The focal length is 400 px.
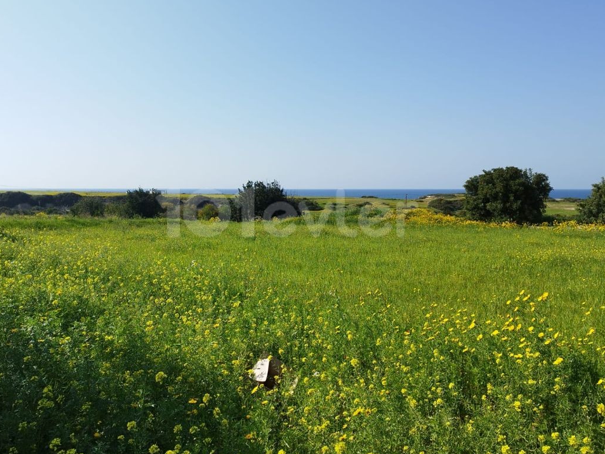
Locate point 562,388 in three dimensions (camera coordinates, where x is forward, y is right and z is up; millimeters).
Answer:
(3427, 2143, -1330)

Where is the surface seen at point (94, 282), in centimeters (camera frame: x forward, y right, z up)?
(676, -360, -96)

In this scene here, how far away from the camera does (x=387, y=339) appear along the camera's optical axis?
464cm

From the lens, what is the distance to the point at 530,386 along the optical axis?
11.4 ft

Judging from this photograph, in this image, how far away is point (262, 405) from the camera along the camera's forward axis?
11.3 feet

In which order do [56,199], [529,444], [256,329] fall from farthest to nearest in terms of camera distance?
1. [56,199]
2. [256,329]
3. [529,444]

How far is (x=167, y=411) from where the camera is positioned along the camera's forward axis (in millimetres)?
2890

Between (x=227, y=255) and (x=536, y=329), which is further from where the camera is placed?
(x=227, y=255)

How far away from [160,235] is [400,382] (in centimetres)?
1179

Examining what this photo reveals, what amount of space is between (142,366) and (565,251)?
10.2m

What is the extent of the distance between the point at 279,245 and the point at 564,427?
357 inches

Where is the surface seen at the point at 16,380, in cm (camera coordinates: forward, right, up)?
(278, -203, -109)

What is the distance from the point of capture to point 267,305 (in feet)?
19.9

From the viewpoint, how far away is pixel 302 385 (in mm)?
3993

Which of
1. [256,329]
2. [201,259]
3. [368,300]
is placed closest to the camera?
[256,329]

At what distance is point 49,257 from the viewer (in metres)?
7.91

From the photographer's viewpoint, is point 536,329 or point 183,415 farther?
point 536,329

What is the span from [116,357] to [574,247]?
37.4ft

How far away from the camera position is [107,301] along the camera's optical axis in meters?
5.62

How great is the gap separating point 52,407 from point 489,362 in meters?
3.80

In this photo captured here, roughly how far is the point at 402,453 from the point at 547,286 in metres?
5.14

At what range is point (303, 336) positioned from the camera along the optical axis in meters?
5.00

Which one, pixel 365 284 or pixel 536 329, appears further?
pixel 365 284
